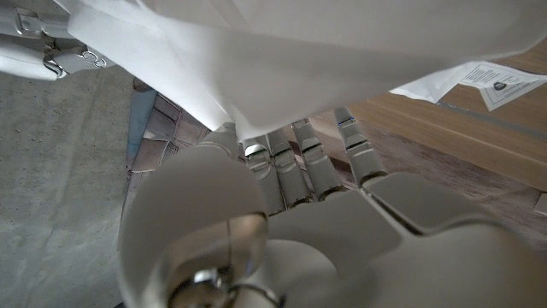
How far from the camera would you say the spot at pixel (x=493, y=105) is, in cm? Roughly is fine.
Approx. 24 centimetres
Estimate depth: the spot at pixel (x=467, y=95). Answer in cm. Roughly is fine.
Approx. 25 centimetres
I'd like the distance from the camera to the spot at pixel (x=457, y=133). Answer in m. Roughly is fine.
Approx. 0.37 metres
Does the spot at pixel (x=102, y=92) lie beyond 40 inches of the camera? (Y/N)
N
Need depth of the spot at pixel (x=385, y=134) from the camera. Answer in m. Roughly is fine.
Approx. 0.56 metres
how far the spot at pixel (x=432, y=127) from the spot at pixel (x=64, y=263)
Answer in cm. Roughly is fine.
Approx. 146 centimetres
